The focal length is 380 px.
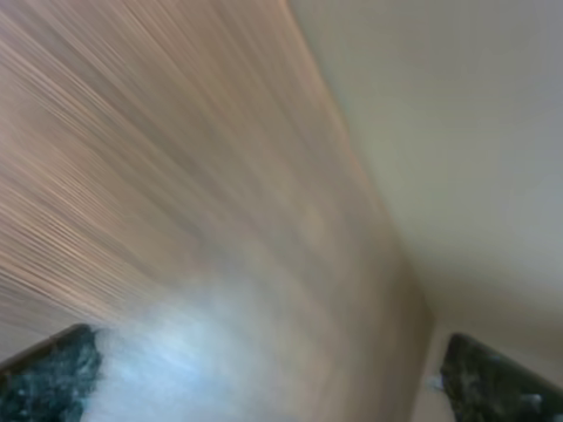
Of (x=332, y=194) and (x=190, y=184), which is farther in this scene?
(x=332, y=194)

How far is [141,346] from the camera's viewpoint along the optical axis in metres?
0.32

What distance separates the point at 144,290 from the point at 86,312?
1.98 inches

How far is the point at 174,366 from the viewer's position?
35.2cm

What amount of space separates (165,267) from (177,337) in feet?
0.23

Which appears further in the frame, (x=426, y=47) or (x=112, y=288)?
(x=426, y=47)

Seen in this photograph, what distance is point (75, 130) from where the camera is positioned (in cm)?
26.1

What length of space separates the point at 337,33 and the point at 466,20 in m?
0.14

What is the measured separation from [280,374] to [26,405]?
46.9 centimetres

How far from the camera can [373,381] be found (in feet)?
2.56

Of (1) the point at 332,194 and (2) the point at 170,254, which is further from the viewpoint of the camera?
(1) the point at 332,194

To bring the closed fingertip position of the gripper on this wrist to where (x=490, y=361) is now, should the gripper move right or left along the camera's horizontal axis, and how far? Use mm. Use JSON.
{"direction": "right", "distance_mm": 44}

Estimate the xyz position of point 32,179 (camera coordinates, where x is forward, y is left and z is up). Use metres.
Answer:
(0.242, 0.161, 0.020)

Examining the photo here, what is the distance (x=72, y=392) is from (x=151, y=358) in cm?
27.1

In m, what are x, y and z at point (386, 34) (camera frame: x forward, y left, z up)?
(0.423, -0.116, 0.196)

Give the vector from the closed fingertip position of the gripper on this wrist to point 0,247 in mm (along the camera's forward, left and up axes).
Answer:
(135, 172, 11)

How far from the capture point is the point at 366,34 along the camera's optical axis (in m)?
0.43

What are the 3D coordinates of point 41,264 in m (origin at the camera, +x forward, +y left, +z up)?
(0.251, 0.161, -0.036)

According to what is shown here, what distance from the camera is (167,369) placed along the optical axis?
1.134 feet

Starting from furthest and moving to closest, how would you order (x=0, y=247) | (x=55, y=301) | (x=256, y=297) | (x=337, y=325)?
(x=337, y=325), (x=256, y=297), (x=55, y=301), (x=0, y=247)

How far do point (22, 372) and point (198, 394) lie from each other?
1.157ft

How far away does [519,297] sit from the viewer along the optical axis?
0.78 meters

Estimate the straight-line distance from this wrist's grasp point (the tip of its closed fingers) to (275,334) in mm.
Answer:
402

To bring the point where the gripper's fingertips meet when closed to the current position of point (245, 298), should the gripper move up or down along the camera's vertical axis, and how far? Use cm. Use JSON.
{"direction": "down", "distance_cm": 6.4}

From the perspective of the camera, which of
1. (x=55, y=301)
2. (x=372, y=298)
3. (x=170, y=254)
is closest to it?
(x=55, y=301)

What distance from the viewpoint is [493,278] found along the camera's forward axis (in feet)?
2.50

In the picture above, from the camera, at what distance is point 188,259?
0.35 metres
